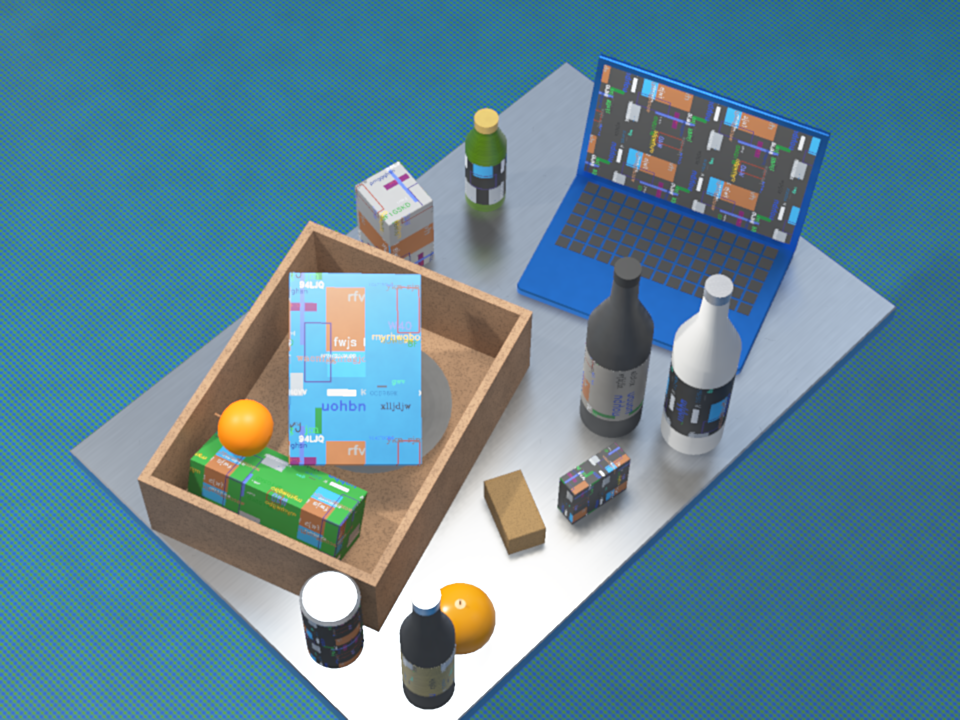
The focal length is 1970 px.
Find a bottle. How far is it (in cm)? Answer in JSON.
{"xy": [485, 163], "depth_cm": 247.4}
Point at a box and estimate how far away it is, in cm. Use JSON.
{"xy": [514, 512], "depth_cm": 227.9}
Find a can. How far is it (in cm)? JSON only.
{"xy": [332, 619], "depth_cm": 211.4}
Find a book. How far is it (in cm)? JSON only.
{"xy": [354, 369], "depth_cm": 227.4}
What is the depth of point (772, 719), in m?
3.071
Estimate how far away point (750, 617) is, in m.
3.164
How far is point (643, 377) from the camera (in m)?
2.291
